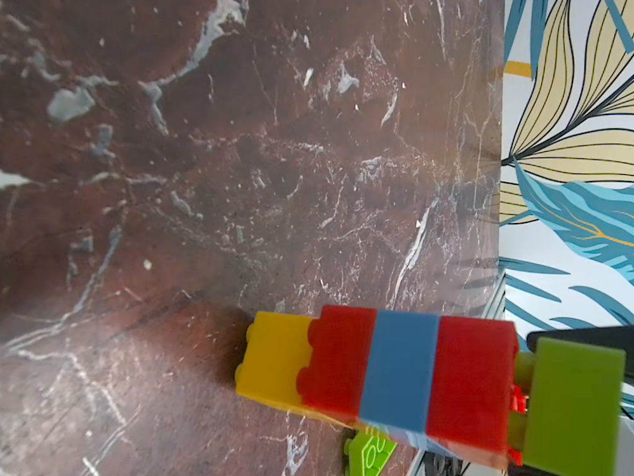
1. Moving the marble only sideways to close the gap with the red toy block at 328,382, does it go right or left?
right
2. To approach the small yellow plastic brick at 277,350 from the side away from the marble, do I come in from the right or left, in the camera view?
right
